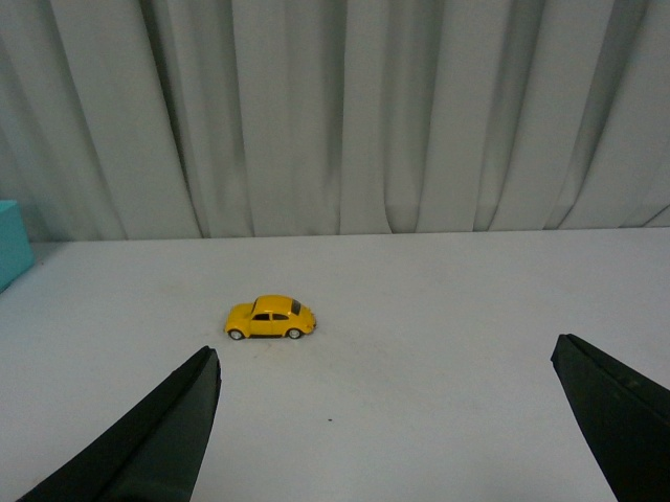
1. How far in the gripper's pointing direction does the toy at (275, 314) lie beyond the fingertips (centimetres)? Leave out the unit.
28.5
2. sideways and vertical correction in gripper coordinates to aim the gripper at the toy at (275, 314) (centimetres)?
left 7.4 and down 21.2
